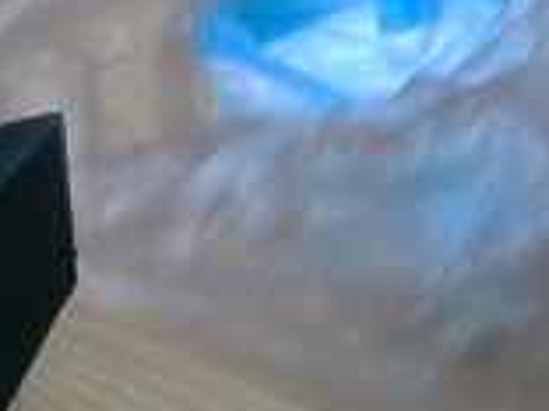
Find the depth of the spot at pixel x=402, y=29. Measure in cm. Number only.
18.2
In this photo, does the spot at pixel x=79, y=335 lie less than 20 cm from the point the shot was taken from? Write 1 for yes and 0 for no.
0
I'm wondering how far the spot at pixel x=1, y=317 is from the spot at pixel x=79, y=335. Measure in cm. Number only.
20.5
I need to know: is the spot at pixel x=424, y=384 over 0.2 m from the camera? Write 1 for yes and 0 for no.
1
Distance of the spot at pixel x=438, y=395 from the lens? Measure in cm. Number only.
23.4
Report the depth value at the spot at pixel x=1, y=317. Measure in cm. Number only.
8.2
